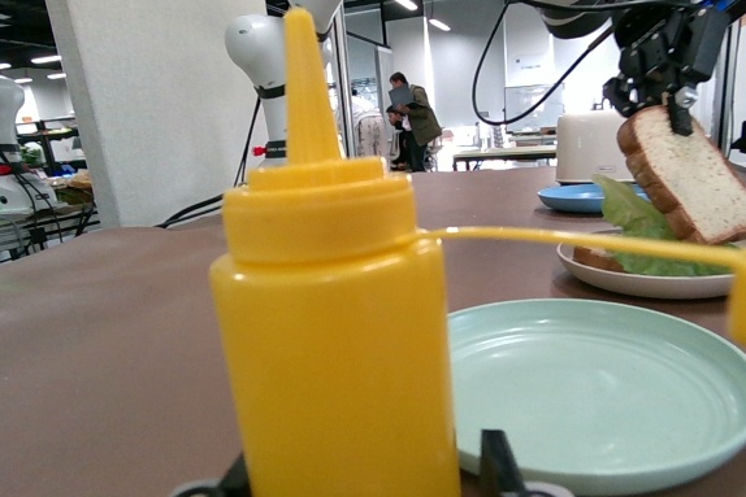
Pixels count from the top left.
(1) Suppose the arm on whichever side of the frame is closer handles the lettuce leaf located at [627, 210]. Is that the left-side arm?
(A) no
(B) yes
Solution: (A)
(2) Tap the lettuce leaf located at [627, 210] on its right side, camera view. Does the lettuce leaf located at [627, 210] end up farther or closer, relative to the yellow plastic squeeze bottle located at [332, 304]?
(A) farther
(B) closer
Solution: (B)
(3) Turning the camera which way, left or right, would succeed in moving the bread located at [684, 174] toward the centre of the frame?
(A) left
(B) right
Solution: (B)
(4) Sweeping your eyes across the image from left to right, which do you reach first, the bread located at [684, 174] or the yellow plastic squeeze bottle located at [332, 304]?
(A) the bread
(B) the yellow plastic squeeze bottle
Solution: (B)
